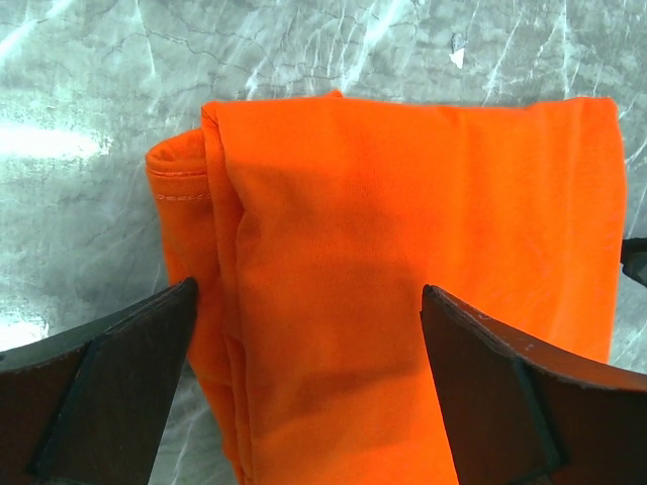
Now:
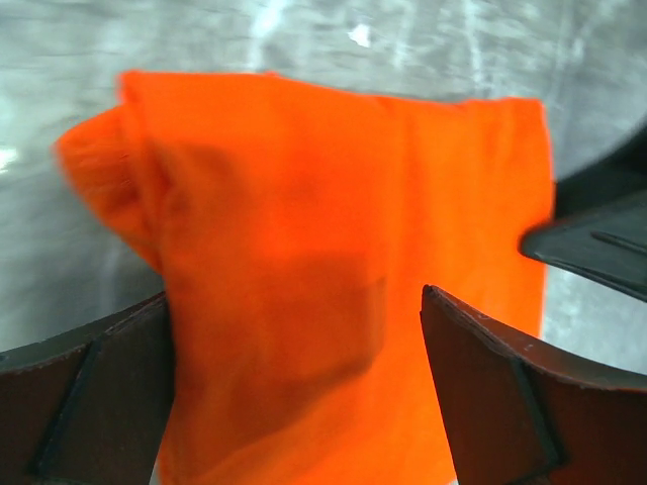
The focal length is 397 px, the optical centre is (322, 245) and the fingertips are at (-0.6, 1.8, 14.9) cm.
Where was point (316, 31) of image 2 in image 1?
[418, 48]
